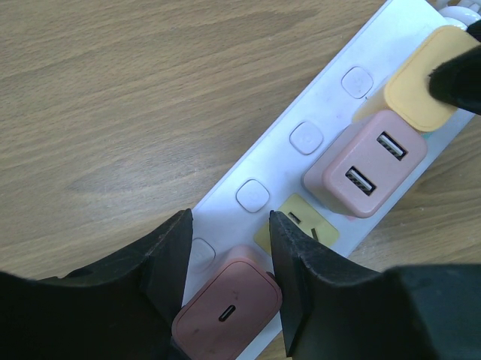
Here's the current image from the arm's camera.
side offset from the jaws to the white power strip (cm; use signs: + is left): -2.3
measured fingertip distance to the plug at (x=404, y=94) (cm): 9.3
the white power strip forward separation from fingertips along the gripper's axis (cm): 2.2
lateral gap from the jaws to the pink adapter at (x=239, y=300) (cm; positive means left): -0.4
